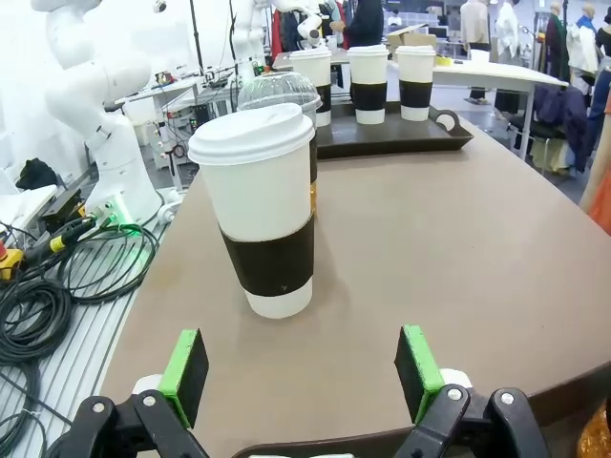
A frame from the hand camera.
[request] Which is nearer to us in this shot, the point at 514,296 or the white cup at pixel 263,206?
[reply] the white cup at pixel 263,206
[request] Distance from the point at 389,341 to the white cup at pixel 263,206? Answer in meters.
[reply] roughly 0.148 meters
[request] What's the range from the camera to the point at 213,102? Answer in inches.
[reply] roughly 84.0 inches
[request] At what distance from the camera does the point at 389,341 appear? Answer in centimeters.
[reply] roughly 26.8 centimeters
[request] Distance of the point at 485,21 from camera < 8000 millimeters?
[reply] yes
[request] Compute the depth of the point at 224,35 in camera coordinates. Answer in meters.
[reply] roughly 2.365 meters
